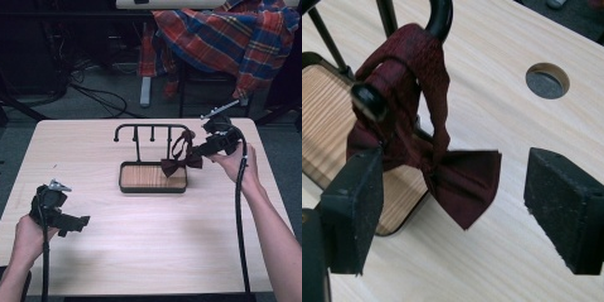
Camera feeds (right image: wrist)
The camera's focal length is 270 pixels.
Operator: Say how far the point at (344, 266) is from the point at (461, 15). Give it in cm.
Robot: I'd say 34.2 centimeters.
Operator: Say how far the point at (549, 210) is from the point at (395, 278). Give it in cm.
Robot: I'd say 18.7 centimeters.
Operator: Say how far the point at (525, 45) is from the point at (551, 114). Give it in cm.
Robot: I'd say 9.4 centimeters.
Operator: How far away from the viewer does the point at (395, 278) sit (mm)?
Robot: Maybe 232 millimeters.
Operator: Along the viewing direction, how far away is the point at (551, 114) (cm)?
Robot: Somewhere near 30.0 centimeters.
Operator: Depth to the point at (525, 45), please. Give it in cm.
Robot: Looks like 33.3 centimeters.
